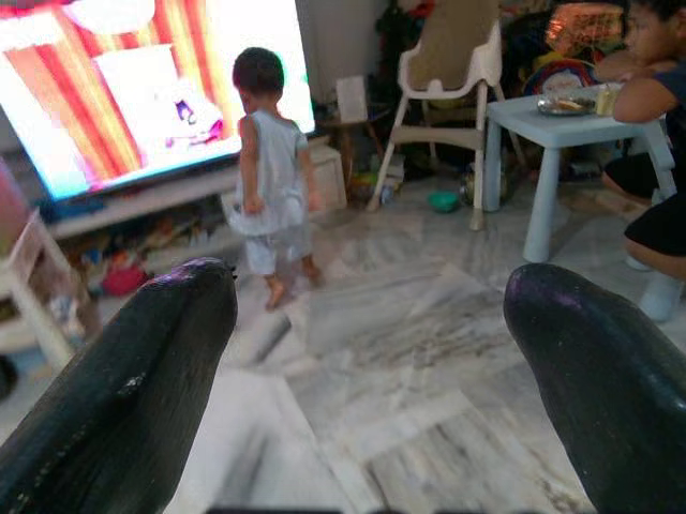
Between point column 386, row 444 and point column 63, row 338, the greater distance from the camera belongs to point column 63, row 338.
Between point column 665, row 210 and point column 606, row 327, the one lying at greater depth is point column 665, row 210.
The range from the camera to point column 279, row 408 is 114 centimeters.
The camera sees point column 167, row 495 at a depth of 7 centimeters.
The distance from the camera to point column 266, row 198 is 134 centimeters.
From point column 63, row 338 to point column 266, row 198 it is 79 centimeters.
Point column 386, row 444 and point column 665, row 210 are 85 centimeters apart.
